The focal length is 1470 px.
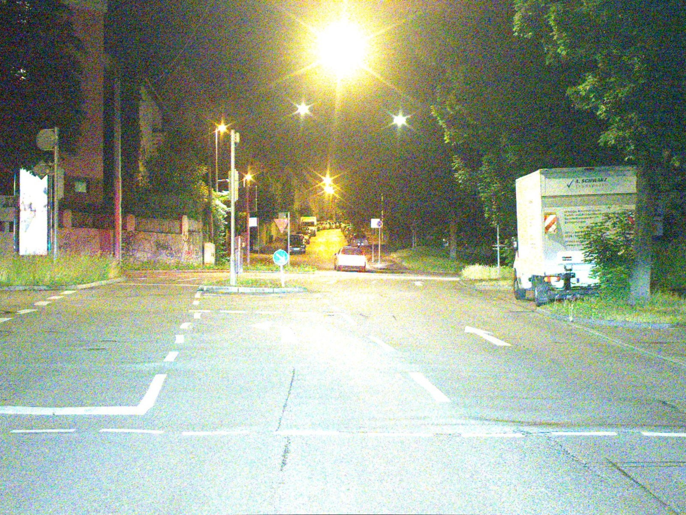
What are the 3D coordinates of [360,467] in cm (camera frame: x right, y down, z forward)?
(12, 143, 1007)

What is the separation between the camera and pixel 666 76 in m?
26.0

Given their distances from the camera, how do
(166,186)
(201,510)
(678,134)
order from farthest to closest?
1. (166,186)
2. (678,134)
3. (201,510)

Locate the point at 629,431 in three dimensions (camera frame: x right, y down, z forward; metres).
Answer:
(2.29, 1.39, 11.76)

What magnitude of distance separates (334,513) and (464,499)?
0.91m

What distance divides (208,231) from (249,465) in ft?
213

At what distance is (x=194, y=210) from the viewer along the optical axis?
7391 cm

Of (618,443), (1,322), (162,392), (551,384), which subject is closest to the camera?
(618,443)

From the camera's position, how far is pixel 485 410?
13.2m

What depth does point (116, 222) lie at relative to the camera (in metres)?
68.9

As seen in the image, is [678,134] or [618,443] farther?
[678,134]

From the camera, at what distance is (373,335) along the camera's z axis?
75.4 feet

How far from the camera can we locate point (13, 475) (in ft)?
31.2

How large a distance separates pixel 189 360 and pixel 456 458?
7959 mm

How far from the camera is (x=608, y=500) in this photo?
870cm

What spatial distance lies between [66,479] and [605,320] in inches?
711

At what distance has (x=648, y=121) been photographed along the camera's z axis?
2847 cm

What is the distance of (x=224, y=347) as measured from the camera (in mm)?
20072

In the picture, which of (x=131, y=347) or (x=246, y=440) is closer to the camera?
(x=246, y=440)

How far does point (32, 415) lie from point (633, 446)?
5066mm

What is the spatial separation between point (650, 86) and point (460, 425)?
50.8 feet

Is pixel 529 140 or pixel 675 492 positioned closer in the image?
pixel 675 492

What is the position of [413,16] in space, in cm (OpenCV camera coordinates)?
(219, -736, 4513)
